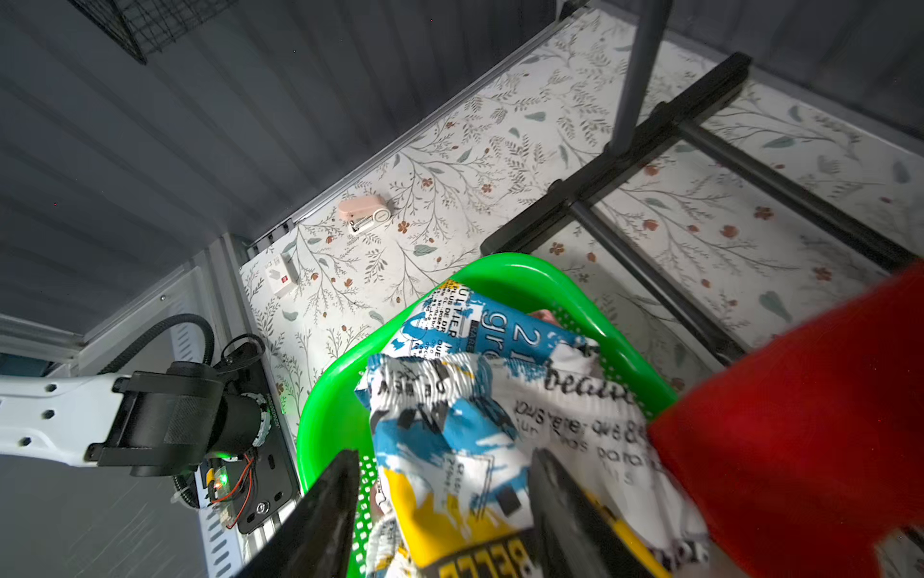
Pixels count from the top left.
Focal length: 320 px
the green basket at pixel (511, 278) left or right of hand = right
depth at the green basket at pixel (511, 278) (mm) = 291
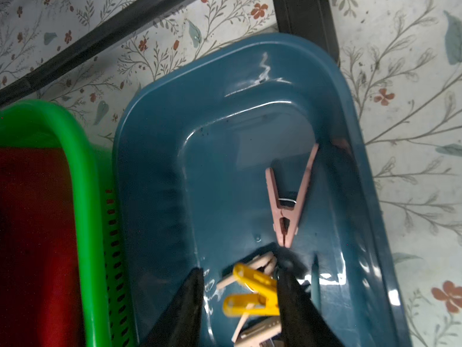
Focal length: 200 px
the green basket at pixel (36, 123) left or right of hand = left
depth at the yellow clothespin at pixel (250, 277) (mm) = 139
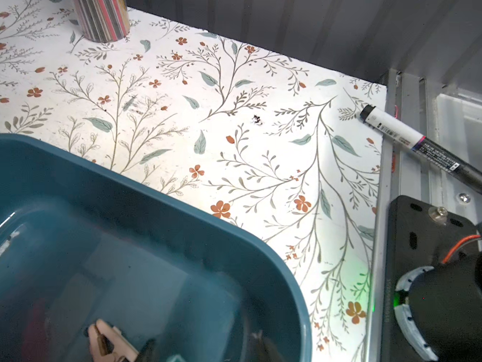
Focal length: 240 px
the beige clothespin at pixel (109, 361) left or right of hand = left
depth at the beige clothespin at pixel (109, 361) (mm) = 150
